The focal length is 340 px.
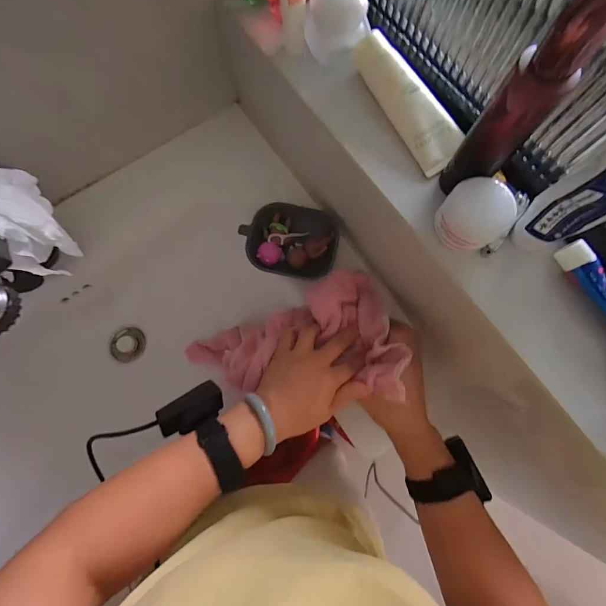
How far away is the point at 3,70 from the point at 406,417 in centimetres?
60.2

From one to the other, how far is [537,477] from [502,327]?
0.232 metres

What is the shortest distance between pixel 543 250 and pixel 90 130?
1.940ft

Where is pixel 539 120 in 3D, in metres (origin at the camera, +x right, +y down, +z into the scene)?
(0.173, -0.134, 0.244)

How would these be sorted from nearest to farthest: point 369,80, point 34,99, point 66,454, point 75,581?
point 75,581
point 369,80
point 34,99
point 66,454

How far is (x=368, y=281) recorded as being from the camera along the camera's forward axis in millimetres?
464

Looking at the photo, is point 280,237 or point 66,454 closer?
point 280,237

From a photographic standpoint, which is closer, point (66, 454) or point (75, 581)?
point (75, 581)

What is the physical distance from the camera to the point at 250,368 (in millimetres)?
416

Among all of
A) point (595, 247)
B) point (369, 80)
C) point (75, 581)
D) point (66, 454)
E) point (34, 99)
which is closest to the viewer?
point (75, 581)

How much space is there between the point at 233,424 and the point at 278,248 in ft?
0.767

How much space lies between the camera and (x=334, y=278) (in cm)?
43.2

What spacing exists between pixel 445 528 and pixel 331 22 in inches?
21.22

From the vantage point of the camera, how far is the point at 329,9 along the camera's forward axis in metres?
0.341

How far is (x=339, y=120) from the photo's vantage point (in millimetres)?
362

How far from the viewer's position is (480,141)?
11.04 inches

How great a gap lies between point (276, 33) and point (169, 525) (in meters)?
0.514

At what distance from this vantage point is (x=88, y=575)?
25.0cm

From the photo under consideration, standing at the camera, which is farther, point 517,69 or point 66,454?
point 66,454

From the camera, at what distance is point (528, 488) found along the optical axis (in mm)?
457

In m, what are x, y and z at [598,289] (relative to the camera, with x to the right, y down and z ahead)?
(0.258, -0.013, 0.298)

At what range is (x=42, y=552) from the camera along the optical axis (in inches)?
9.58

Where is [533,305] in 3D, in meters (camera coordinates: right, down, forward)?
(0.214, 0.001, 0.317)
